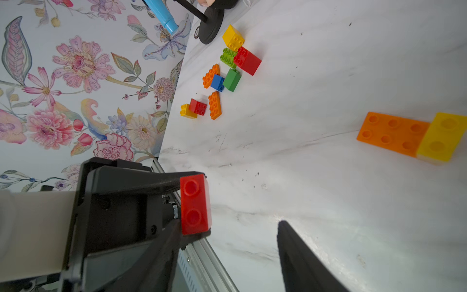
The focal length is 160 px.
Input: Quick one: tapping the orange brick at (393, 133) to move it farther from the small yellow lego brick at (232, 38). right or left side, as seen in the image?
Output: Left
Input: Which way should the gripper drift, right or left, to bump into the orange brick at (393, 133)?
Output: Right
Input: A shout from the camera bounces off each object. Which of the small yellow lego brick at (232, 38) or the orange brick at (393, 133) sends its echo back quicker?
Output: The orange brick
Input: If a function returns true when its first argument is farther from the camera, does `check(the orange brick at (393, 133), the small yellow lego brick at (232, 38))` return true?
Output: No
